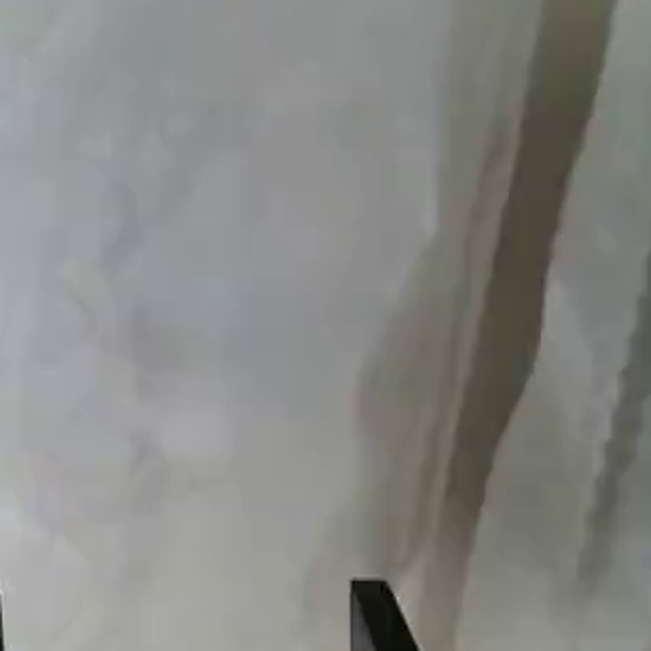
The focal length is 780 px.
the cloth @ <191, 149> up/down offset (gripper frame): 10 cm up
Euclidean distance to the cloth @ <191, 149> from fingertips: 12 cm
